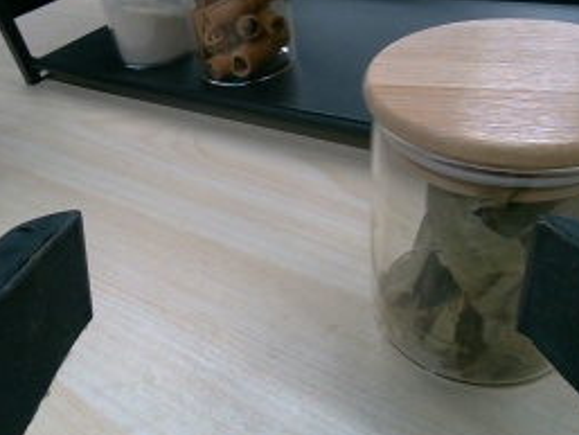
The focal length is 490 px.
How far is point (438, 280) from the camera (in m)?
0.125
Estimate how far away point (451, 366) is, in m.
0.144
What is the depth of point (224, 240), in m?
0.217
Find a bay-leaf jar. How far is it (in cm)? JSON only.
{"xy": [523, 107], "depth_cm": 10.9}
